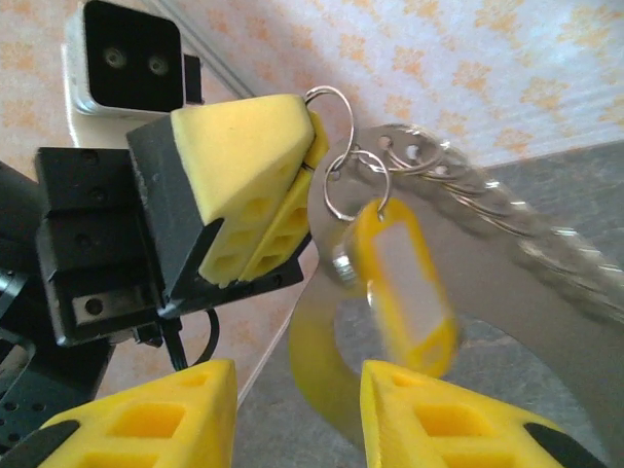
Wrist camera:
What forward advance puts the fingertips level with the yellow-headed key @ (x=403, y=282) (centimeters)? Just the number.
1.7
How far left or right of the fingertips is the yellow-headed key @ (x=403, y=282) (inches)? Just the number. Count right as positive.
1.0
